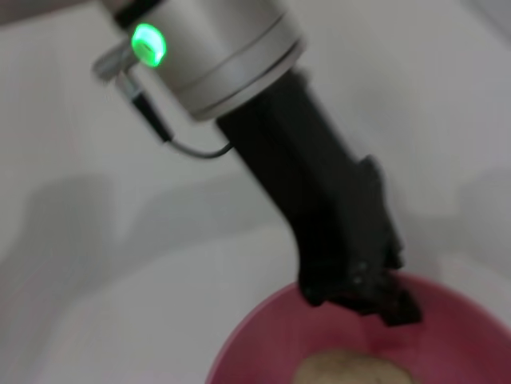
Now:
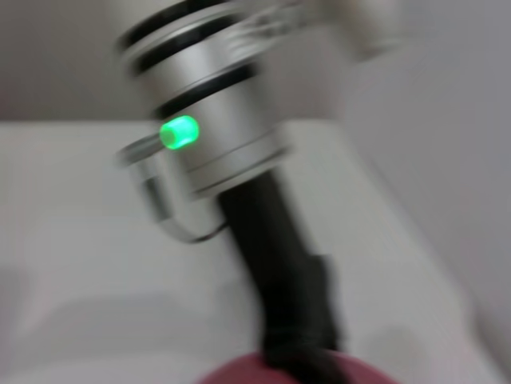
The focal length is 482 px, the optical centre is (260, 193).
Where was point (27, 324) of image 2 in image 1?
[112, 226]
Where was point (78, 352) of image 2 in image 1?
[166, 247]
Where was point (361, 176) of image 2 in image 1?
out of view
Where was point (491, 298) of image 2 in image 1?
out of view
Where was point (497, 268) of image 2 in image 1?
out of view
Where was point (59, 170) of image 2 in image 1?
[102, 50]
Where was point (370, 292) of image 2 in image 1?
[472, 131]
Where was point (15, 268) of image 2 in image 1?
[86, 170]
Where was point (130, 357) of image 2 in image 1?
[217, 245]
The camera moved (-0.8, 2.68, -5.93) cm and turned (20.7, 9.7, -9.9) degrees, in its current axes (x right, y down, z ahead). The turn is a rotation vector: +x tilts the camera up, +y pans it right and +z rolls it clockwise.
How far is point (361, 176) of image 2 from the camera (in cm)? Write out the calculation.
Match in image 1: out of view, so can't triangulate
Depth ~ 65.0 cm
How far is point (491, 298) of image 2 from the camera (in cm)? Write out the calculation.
Match in image 1: out of view, so can't triangulate
Depth ~ 46.4 cm
